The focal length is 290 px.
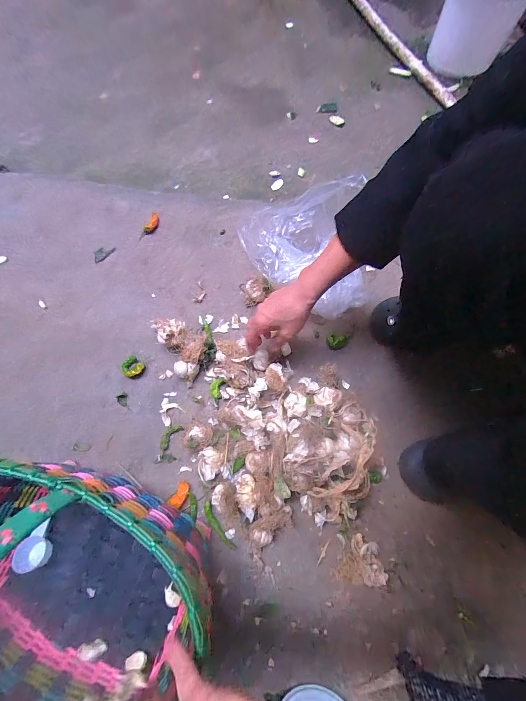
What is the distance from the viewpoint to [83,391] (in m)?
0.551

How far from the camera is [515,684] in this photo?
0.181 metres

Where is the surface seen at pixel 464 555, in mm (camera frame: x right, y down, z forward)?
(325, 331, 472)

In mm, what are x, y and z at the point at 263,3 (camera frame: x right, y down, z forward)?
(3, -1019, 858)

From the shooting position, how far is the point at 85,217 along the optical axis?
2.160 feet

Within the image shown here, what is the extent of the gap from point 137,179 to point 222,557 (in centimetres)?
84.4

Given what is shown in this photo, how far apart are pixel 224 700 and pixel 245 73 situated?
1185mm

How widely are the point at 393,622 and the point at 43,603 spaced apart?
52.1 cm

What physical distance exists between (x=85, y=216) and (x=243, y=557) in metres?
0.756

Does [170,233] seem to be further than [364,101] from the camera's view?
No

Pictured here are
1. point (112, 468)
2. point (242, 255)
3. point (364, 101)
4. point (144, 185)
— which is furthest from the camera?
point (364, 101)

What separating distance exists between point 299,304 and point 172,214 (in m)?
0.431

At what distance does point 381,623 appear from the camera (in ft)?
1.470

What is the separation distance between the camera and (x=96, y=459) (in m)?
0.509

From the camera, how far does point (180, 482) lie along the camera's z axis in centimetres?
50.0

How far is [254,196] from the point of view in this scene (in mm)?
717

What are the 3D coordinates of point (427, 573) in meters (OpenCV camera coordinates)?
(0.263, 0.357, 0.468)

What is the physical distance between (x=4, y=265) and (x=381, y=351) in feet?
2.632

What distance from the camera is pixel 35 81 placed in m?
0.855

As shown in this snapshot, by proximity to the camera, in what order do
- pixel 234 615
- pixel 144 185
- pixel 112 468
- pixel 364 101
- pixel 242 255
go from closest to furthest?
pixel 234 615 < pixel 112 468 < pixel 242 255 < pixel 144 185 < pixel 364 101

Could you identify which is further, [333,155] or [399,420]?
[333,155]

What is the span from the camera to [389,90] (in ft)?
2.625

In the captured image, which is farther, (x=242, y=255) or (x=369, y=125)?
(x=369, y=125)
